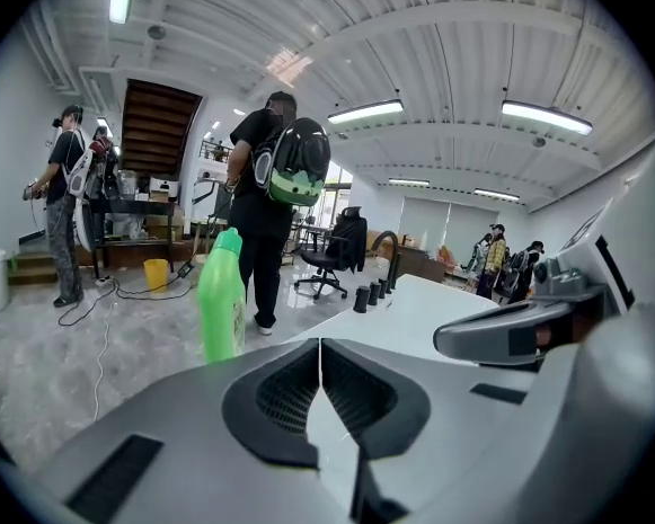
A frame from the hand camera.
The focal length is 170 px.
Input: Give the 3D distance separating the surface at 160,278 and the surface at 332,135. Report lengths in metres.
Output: 3.9m
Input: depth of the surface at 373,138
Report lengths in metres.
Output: Its depth is about 2.8m.
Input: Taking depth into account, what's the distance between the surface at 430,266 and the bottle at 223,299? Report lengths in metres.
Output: Close to 2.6m.
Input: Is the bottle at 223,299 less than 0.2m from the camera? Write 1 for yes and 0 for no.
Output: 1
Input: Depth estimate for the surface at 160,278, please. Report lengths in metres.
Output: About 1.2m from the camera.
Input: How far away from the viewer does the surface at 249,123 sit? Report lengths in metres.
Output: The camera is 0.7m from the surface at 249,123.
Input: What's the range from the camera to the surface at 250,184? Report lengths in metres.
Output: 0.8m, roughly.
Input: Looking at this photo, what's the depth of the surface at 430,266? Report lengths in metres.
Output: Depth: 2.2m.
